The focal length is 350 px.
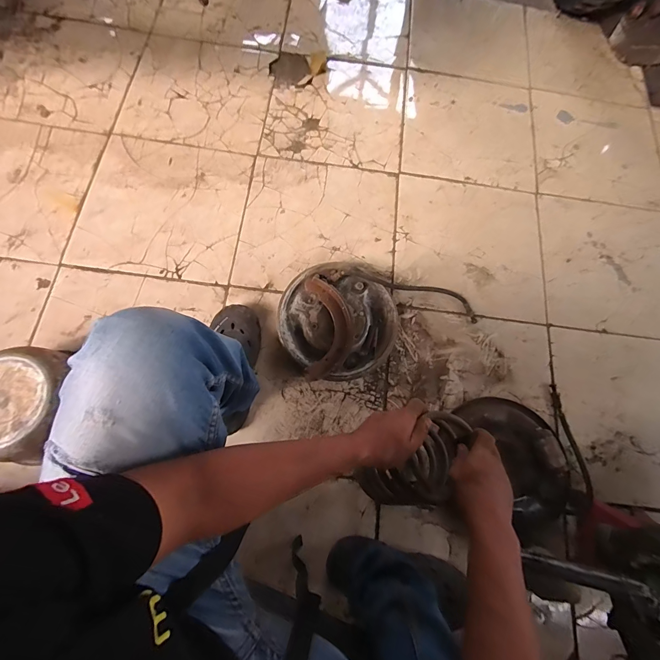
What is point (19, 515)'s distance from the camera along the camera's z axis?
209mm

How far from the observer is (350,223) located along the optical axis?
93.3 centimetres

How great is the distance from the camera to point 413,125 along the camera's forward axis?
1.042 metres

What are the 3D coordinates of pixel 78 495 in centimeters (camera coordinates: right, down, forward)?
(-17.4, 11.5, 24.0)

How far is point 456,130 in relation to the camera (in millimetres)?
1046

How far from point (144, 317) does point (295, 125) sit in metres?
0.907

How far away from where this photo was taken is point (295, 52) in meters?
1.104

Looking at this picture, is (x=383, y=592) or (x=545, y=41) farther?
(x=545, y=41)

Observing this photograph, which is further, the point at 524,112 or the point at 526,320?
the point at 524,112

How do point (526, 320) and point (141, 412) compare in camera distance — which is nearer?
point (141, 412)

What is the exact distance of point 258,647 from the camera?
1.199 feet

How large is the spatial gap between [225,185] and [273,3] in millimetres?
718

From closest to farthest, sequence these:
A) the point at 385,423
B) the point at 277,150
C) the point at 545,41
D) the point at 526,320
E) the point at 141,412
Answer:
the point at 141,412 < the point at 385,423 < the point at 526,320 < the point at 277,150 < the point at 545,41

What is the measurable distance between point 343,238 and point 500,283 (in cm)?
42.6

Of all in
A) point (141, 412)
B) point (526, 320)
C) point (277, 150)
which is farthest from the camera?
point (277, 150)

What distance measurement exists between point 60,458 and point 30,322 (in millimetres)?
684

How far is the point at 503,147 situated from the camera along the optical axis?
103.4cm

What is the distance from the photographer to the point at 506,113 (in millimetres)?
1069

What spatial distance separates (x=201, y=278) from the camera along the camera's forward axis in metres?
0.863

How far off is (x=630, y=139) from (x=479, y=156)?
19.84 inches

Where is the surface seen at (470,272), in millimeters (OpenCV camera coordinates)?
(369, -152, 911)

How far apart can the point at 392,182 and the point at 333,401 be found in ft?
2.073

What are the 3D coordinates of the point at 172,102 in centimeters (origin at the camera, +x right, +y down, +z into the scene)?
(-46.5, -67.0, 102.1)
